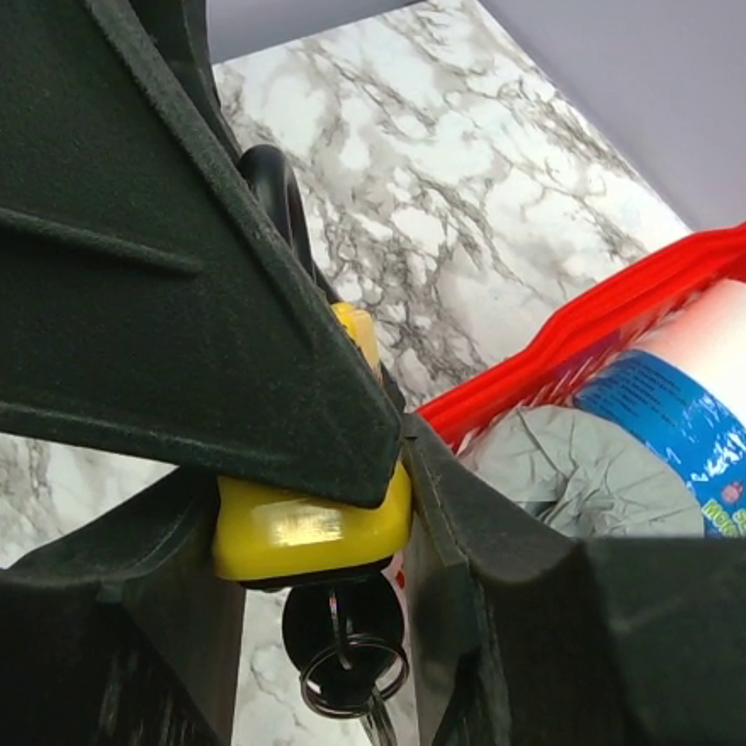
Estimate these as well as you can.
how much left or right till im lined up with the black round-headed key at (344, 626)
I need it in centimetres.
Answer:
right 0.4 centimeters
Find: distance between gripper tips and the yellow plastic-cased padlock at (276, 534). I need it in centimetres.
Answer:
5.8 centimeters
